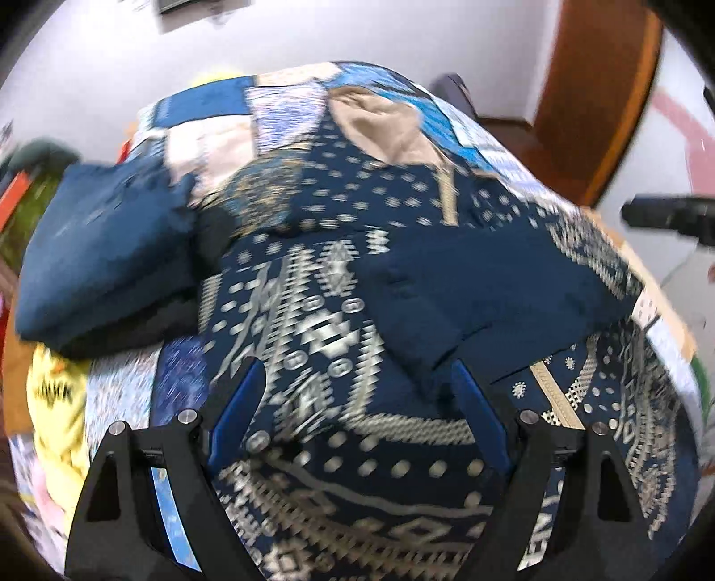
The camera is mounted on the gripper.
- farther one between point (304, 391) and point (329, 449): point (304, 391)
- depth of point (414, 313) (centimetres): 18.8
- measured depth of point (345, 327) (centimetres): 18.5
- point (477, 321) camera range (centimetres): 18.2
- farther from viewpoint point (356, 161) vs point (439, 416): point (356, 161)
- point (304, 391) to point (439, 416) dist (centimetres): 8.2
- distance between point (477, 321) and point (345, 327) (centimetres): 9.4
